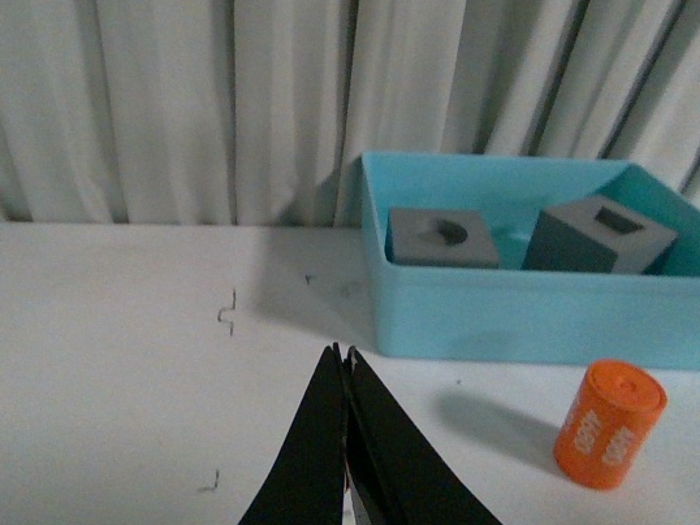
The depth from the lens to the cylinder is 32.4 cm.
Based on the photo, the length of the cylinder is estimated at 9.2 cm.
